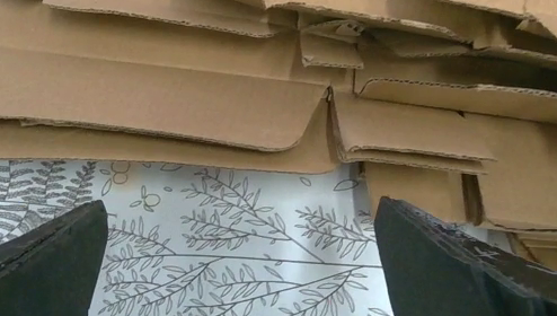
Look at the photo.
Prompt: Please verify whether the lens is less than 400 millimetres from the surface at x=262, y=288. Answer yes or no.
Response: Yes

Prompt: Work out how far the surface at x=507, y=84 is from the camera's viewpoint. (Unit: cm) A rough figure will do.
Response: That's 20 centimetres.

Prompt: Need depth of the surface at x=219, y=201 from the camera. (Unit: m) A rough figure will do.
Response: Its depth is about 0.22 metres.

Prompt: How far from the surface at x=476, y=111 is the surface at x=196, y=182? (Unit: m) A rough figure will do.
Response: Close to 0.13 metres.

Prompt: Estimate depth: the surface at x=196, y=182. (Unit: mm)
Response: It's about 221 millimetres away.

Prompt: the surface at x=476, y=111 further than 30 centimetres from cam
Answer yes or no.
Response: No

